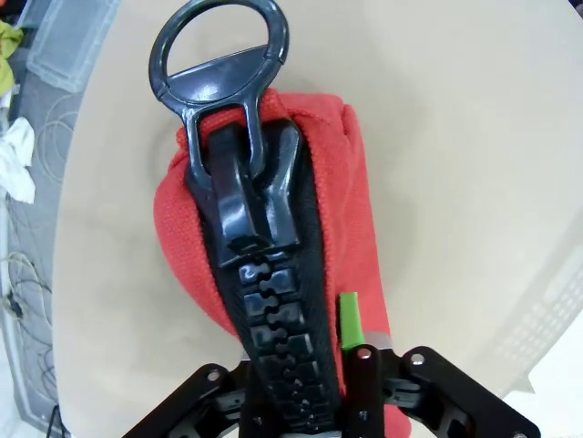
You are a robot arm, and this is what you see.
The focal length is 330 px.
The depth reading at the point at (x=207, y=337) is 20.9 cm.
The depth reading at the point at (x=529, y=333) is 22.7 cm.
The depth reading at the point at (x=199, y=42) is 13.7 cm.
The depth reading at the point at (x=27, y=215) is 106.6 cm.
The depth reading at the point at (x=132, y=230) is 17.5 cm.
